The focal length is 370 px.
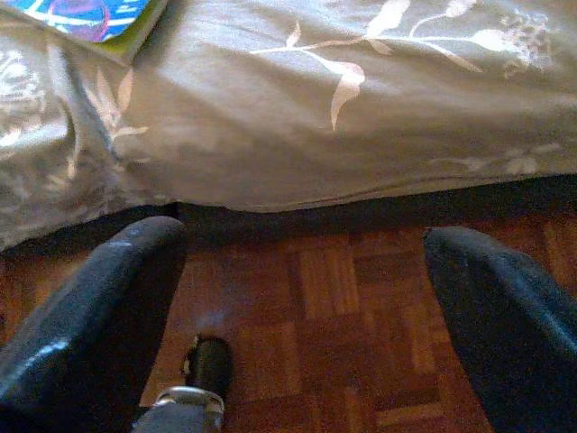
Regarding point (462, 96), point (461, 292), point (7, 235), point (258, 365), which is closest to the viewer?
point (461, 292)

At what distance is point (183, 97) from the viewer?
10.14 inches

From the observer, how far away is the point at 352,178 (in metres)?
0.35

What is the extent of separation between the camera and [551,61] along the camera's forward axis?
0.958 feet

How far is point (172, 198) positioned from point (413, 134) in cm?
22.9

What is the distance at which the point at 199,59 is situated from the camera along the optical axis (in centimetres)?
25.4

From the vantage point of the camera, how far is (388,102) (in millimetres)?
283

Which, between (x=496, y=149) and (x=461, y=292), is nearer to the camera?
(x=461, y=292)

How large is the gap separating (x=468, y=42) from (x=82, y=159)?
309mm

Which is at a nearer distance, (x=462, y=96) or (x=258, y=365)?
(x=462, y=96)

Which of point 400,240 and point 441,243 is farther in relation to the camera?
point 400,240

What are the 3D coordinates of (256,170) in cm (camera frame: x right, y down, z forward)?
(-2.9, -3.8, 31.9)

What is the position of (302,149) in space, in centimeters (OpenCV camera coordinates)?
(1.2, -5.6, 31.3)

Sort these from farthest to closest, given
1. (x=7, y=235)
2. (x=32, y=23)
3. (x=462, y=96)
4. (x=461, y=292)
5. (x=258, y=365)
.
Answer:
(x=258, y=365), (x=7, y=235), (x=462, y=96), (x=32, y=23), (x=461, y=292)

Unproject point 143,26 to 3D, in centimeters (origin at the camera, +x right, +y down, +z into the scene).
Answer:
(-10.0, -12.9, 24.6)

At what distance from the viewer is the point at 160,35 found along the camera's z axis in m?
0.25

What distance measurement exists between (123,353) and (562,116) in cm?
38.7

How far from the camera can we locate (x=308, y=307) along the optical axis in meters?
0.70

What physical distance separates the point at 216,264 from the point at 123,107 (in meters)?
0.48

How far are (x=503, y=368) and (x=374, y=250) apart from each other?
0.68 m

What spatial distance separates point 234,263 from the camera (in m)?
0.70

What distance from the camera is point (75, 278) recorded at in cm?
6.4
